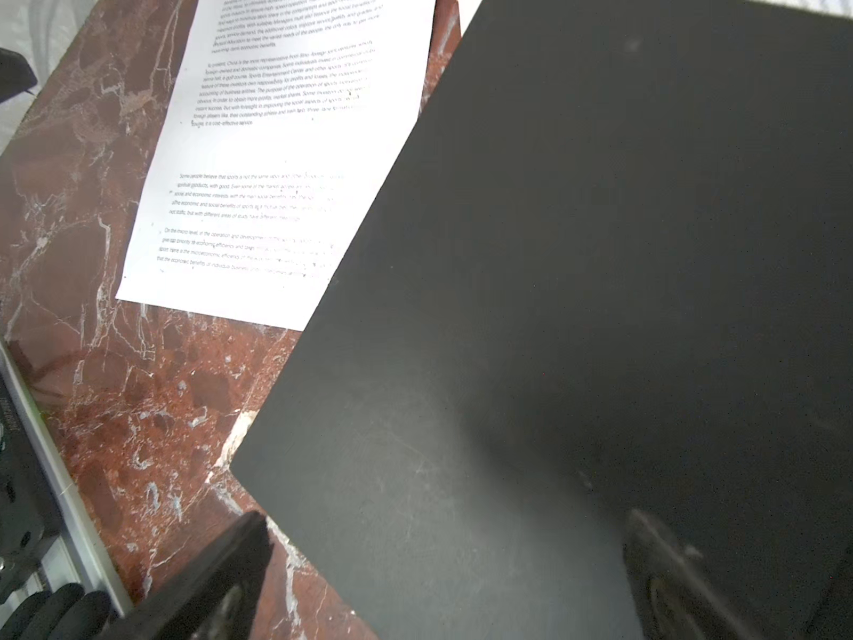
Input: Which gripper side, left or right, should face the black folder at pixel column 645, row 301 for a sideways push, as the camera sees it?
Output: Right.
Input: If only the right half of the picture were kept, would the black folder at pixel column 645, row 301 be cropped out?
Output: No.
